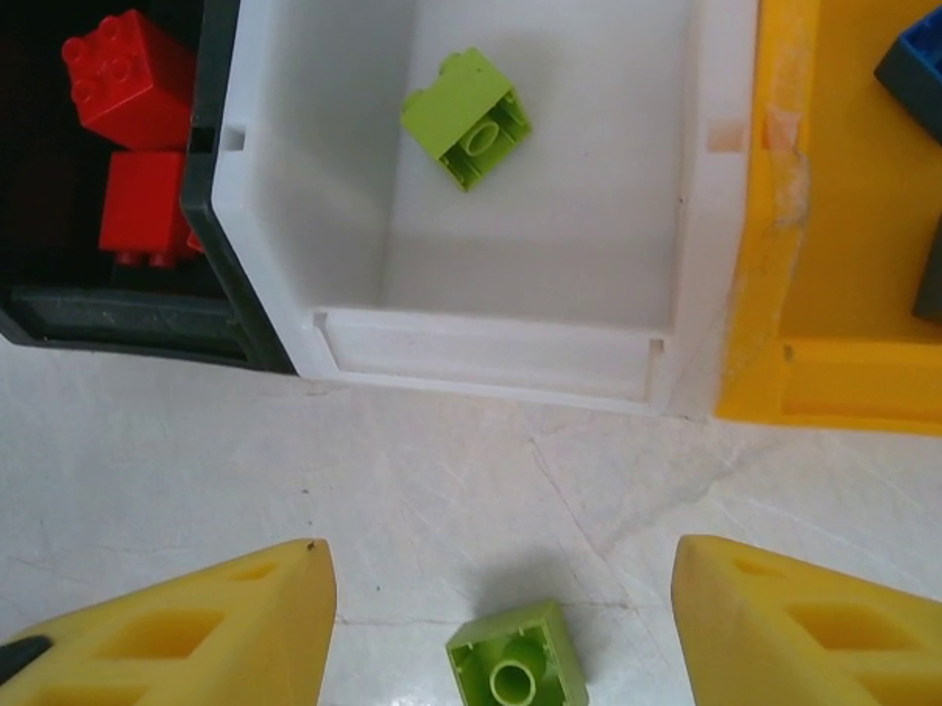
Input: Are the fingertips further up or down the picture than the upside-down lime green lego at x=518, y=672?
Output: Up.
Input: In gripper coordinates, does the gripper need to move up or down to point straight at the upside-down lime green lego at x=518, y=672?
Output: Down.
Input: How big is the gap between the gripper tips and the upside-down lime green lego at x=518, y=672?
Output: About 10.7 cm.
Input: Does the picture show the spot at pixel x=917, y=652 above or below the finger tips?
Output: Below.
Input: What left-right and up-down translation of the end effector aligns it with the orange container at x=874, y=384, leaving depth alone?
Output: Right: 8.6 cm; up: 0.1 cm.
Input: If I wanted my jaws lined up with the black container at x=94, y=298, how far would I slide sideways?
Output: Left: 13.2 cm.
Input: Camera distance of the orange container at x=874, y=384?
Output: About 14.0 cm.
